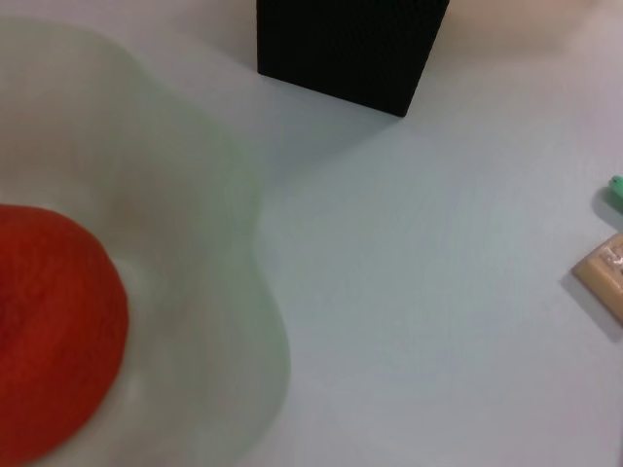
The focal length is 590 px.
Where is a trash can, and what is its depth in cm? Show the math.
Pixel: (357, 51)
Opposite edges: (258, 58), (426, 58)
Size in pixels = 426 − 258 = 168 px
True size ≈ 7.5 cm
Depth = focal length × true size ÷ size in pixels = 590 × 7.5 ÷ 168 = 26.3 cm
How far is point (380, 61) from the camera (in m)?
0.246
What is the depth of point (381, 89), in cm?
26.1
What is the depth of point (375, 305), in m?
0.237
